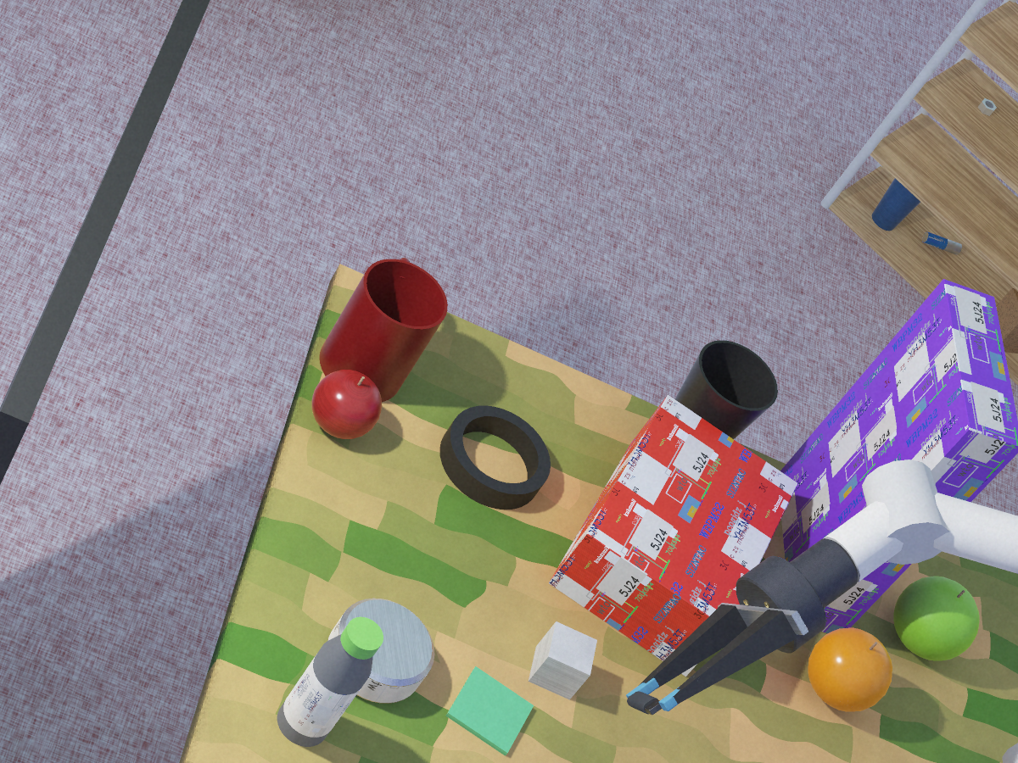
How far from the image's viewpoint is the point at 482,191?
368.5cm

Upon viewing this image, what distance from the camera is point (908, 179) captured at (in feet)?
12.985

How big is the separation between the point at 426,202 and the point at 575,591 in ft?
5.402

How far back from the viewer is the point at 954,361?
6.583 feet

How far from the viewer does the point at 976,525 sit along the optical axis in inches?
70.92

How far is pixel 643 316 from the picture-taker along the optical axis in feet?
12.011

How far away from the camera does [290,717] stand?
181.1 centimetres

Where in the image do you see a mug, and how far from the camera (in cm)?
(380, 335), 203.1 cm

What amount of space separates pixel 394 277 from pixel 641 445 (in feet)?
0.894

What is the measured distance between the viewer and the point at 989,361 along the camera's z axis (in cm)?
202.1

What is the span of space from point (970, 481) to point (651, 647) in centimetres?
31.5

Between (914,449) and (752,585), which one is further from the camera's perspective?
(914,449)

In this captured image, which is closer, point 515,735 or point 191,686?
point 515,735

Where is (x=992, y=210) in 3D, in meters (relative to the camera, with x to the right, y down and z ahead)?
(0.842, -0.298, 4.009)

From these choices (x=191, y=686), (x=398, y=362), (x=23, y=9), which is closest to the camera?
(x=398, y=362)

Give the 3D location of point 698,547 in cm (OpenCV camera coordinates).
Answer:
(16.9, 14.7, 204.6)

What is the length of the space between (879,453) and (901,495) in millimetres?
283

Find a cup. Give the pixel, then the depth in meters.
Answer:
(729,387), 2.232 meters

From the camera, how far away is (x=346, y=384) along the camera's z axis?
6.619ft
